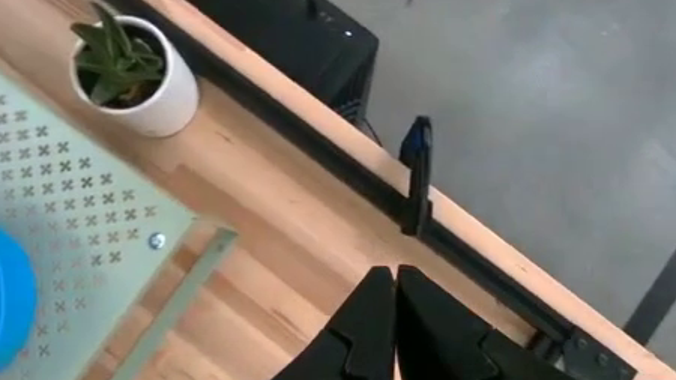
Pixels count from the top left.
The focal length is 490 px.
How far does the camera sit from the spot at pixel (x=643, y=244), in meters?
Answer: 1.230
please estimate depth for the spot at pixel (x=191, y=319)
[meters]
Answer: 0.408
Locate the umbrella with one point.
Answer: not in frame
